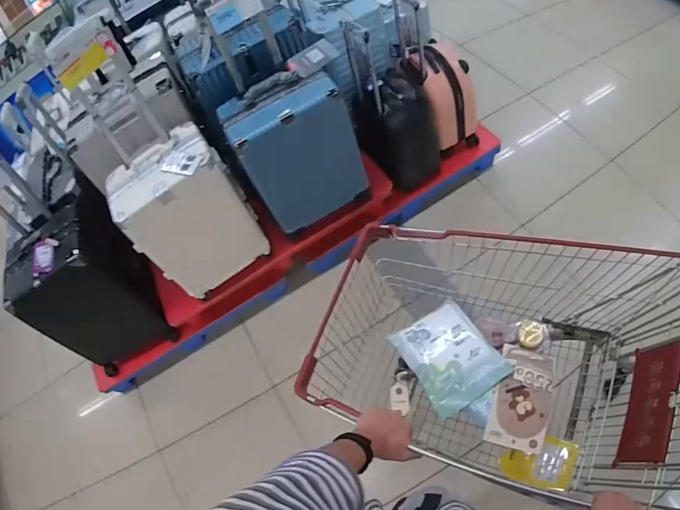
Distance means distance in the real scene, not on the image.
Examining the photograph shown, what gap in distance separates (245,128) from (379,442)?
889 millimetres

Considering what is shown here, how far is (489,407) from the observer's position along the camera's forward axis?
36.70 inches

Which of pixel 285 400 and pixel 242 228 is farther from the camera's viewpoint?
pixel 285 400

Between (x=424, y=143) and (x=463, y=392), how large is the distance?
1.014 m

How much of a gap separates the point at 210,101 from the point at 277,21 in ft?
1.123

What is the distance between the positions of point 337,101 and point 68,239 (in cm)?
93.7

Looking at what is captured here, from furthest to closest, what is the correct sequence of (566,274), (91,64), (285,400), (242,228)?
(285,400), (242,228), (91,64), (566,274)

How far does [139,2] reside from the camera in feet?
8.598

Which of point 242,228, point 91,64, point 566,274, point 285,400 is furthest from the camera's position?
point 285,400

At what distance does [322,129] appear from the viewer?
124.1 centimetres

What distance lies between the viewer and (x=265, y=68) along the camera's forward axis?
137.1 cm

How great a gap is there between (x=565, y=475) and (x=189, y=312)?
4.437 feet

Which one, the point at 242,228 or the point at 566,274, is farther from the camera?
the point at 242,228

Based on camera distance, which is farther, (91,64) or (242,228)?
(242,228)

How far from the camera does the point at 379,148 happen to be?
161.6 cm

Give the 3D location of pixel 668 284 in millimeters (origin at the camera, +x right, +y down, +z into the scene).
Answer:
(670, 77, 741)

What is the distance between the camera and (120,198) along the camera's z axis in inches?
45.25

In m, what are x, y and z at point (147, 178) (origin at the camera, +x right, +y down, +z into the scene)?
(-0.544, -0.201, 1.161)

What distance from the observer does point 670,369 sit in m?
0.704

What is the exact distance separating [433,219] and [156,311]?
115.1 centimetres

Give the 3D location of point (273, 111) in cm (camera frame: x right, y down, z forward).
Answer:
(-19.2, -39.0, 118.7)

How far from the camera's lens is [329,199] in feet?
4.857

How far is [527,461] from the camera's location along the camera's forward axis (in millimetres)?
892
